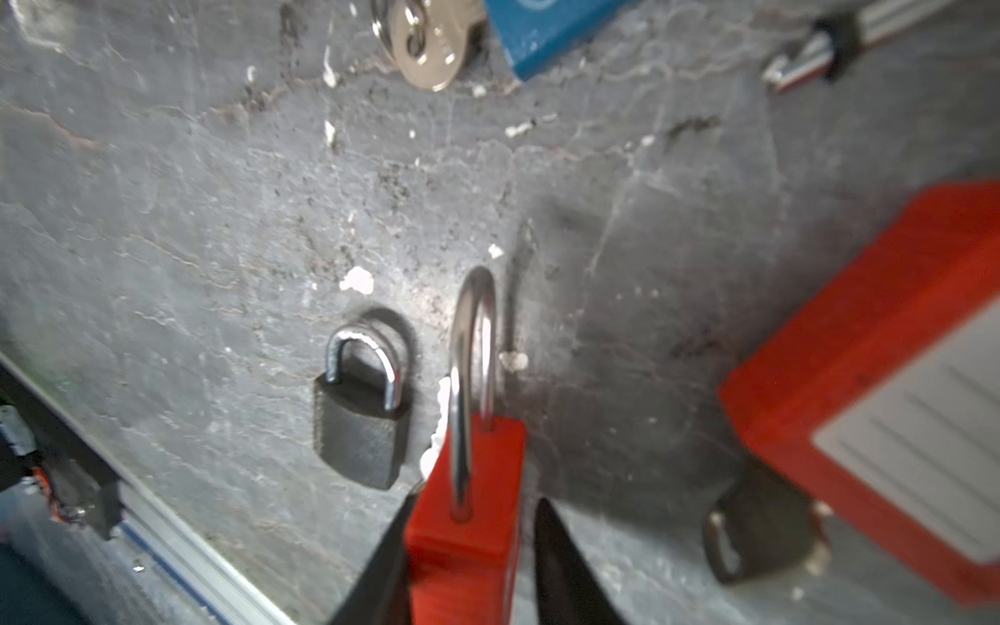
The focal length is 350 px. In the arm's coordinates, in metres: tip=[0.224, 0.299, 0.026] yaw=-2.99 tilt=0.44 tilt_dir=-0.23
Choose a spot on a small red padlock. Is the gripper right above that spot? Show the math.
Small red padlock: at (465, 541)
Spot straight below the gripper: (474, 513)
Offset right in the picture ≈ 0.008 m, after correcting for the viewing angle (in raw pixels, the point is left of the landing spot)
Offset up in the picture ≈ 0.018 m, after correcting for the viewing angle (in raw pixels, the point is below the landing spot)
Picture right, in the arm's axes = (cos(yaw), sin(yaw)) = (cos(-2.99), sin(-2.99)) = (-0.989, -0.151)
Picture up, in the arm's axes = (-sin(yaw), cos(yaw)) = (0.151, -0.989)
Move = offset right × picture right + offset up × picture up = 0.008 × (-0.989, -0.151) + 0.018 × (0.151, -0.989) = (-0.005, -0.019) m
New position = tip + move = (0.224, 0.299) + (-0.005, -0.019) = (0.219, 0.280) m
Distance to move = √((-0.005)² + (-0.019)²) = 0.01965 m
Lined up (within 0.02 m)? 0.01965 < 0.02, so yes
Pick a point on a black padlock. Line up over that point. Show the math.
Black padlock: at (360, 423)
Spot straight below the gripper: (474, 513)
Offset right in the picture ≈ -0.038 m
Offset up in the picture ≈ 0.015 m
Picture right, in the arm's axes = (cos(yaw), sin(yaw)) = (cos(-2.99), sin(-2.99)) = (-0.989, -0.151)
Picture up, in the arm's axes = (-sin(yaw), cos(yaw)) = (0.151, -0.989)
Move = offset right × picture right + offset up × picture up = -0.038 × (-0.989, -0.151) + 0.015 × (0.151, -0.989) = (0.040, -0.009) m
New position = tip + move = (0.224, 0.299) + (0.040, -0.009) = (0.264, 0.290) m
Distance to move = √(0.040² + (-0.009)²) = 0.041 m
Lined up before moving (within 0.02 m)? 0.041 ≥ 0.02, so no
